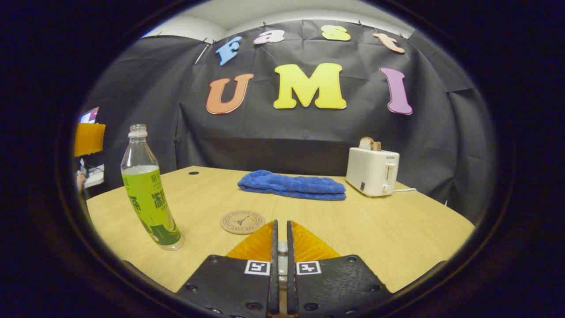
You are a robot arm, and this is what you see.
[INFO] depth at the coaster seen at (242,221) (m): 0.249
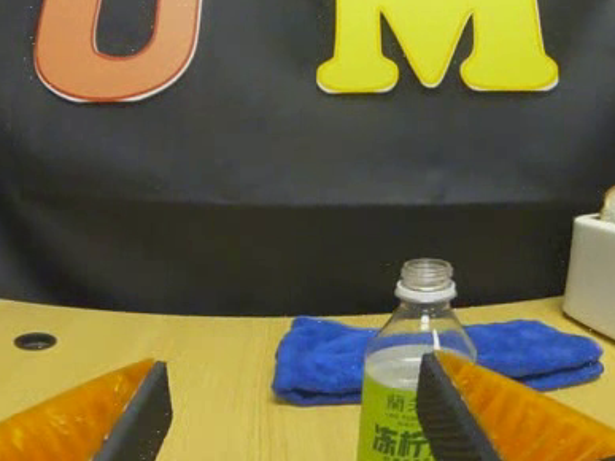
[INFO] depth at pixel (315,110) (m): 0.620
